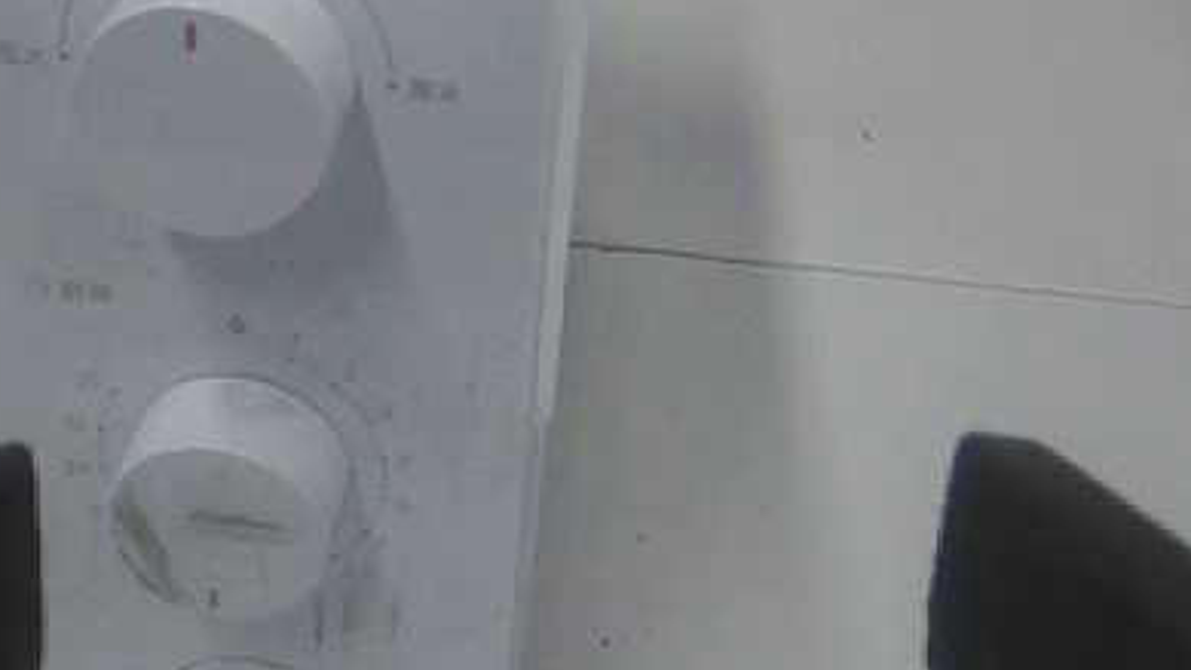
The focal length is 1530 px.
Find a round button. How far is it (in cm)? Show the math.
Pixel: (215, 81)
Opposite edges: (86, 45), (334, 140)
Apparent size = sqrt((334 - 86)**2 + (140 - 45)**2) = 266 px
Actual size ~ 3.5 cm
Depth = focal length * actual size / apparent size = 1530 * 3.5 / 266 = 20.1 cm
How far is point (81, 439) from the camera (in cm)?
25.8
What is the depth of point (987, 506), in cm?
11.0
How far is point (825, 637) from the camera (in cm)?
37.6
